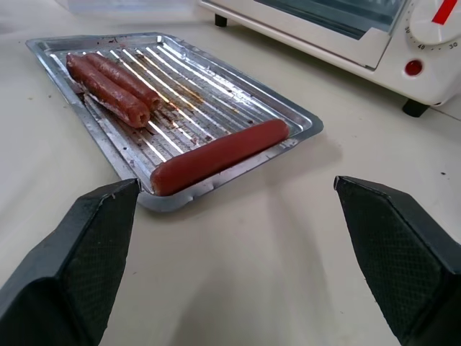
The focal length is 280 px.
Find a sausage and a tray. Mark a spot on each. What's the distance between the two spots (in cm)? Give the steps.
Sausage: at (188, 169), depth ≈ 13.9 cm
Tray: at (212, 101), depth ≈ 22.9 cm
Offset across the image ≈ 5.6 cm
Depth offset = 22.9 − 13.9 = 9.0 cm
Distance = √(offset across the image² + depth offset²) = √(5.6² + 9.0²) = 10.6 cm
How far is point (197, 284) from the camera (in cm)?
11.4
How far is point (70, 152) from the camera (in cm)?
16.9
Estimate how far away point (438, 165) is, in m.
0.21
